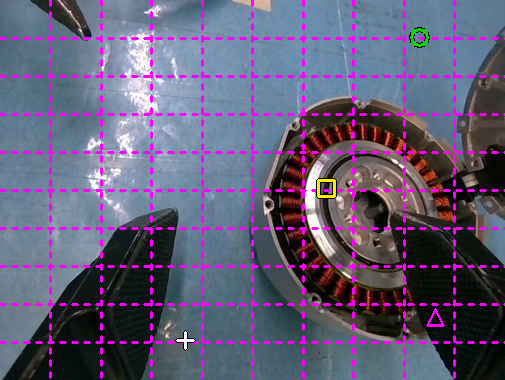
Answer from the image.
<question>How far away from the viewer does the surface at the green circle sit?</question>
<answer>Roughly 22.4 cm from the viewpoint.</answer>
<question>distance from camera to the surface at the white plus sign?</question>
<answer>12.1 cm.</answer>
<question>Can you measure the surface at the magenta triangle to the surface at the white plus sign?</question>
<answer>Close to 8.8 cm.</answer>
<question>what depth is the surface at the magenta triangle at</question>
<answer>It's 7.6 cm away.</answer>
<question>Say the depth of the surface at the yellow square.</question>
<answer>Roughly 12.2 cm.</answer>
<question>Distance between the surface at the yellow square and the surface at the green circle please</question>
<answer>Looks like 17.8 cm.</answer>
